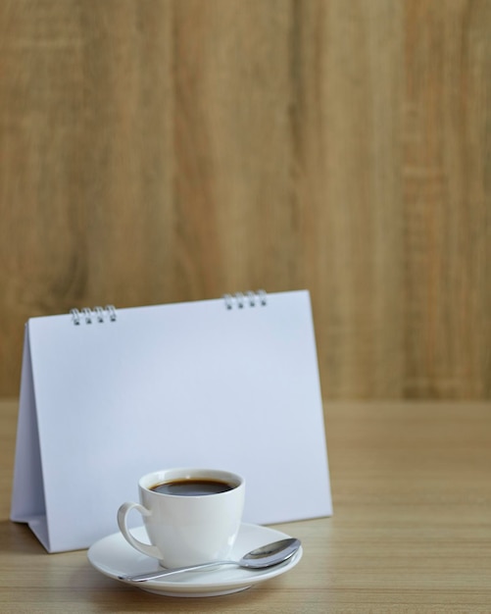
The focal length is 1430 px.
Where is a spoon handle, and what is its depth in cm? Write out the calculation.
Pixel: (171, 571)
Endpoints: (119, 579), (234, 561)
Apparent span = √((234 - 119)² + (579 - 561)²) = 116 px
Real span ≈ 7.7 cm
Distance from the camera = focal length × real span / apparent span = 1430 × 7.7 / 116 = 94.9 cm
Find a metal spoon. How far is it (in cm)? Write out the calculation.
Pixel: (247, 561)
Endpoints: (120, 579), (298, 547)
Apparent span = √((298 - 120)² + (579 - 547)²) = 181 px
Real span ≈ 12.4 cm
Distance from the camera = focal length × real span / apparent span = 1430 × 12.4 / 181 = 98.0 cm
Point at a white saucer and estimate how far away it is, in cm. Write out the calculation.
Pixel: (189, 582)
Endpoints: (91, 564), (299, 560)
Apparent span = √((299 - 91)² + (564 - 560)²) = 208 px
Real span ≈ 14.0 cm
Distance from the camera = focal length × real span / apparent span = 1430 × 14.0 / 208 = 96.2 cm
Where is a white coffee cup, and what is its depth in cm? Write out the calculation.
Pixel: (187, 515)
Endpoints: (120, 529), (243, 503)
Apparent span = √((243 - 120)² + (529 - 503)²) = 126 px
Real span ≈ 8.5 cm
Distance from the camera = focal length × real span / apparent span = 1430 × 8.5 / 126 = 96.5 cm
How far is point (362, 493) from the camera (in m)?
1.20
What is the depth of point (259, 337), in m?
1.13
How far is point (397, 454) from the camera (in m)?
1.34
